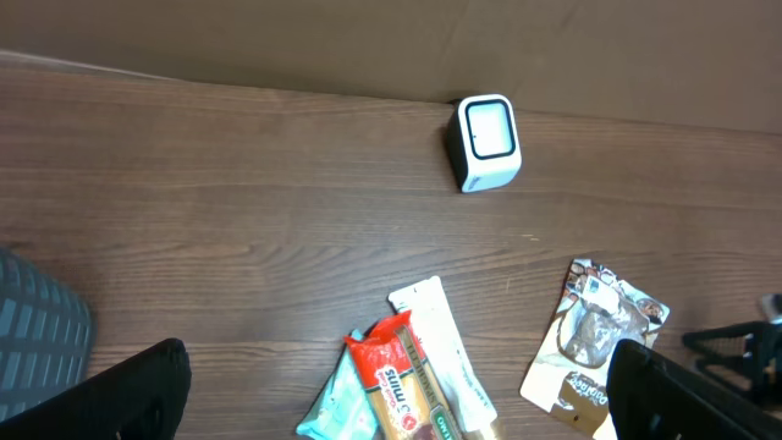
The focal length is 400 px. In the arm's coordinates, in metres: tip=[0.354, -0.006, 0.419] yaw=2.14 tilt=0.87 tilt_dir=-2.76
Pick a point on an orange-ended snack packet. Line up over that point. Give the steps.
Orange-ended snack packet: pixel (406, 396)
Spot straight below the gripper: (314, 378)
Error right in the picture ~ 0.103 m
Error up in the picture ~ -0.019 m
Picture right, in the arm's axes = (cos(yaw), sin(yaw)) = (cos(2.14), sin(2.14)) = (-0.539, 0.842)
Picture up, in the arm's axes = (-sin(yaw), cos(yaw)) = (-0.842, -0.539)
Move = error right * picture right + error up * picture up = 0.103 * (-0.539, 0.842) + (-0.019) * (-0.842, -0.539) = (-0.040, 0.097) m
New position = tip + move = (0.354, -0.006) + (-0.040, 0.097) = (0.314, 0.091) m
Length of the move = sqrt((-0.040)**2 + 0.097**2) = 0.105 m
Lined up before the move (within 0.02 m)? 0.105 >= 0.02, so no
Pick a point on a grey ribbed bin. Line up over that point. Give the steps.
Grey ribbed bin: pixel (47, 331)
Spot straight below the gripper: (314, 378)
Error right in the picture ~ -0.246 m
Error up in the picture ~ 0.035 m
Picture right, in the arm's axes = (cos(yaw), sin(yaw)) = (cos(2.14), sin(2.14)) = (-0.539, 0.842)
Picture up, in the arm's axes = (-sin(yaw), cos(yaw)) = (-0.842, -0.539)
Move = error right * picture right + error up * picture up = -0.246 * (-0.539, 0.842) + 0.035 * (-0.842, -0.539) = (0.103, -0.226) m
New position = tip + move = (0.354, -0.006) + (0.103, -0.226) = (0.457, -0.232) m
Length of the move = sqrt(0.103**2 + (-0.226)**2) = 0.248 m
Lined up before the move (within 0.02 m)? 0.248 >= 0.02, so no
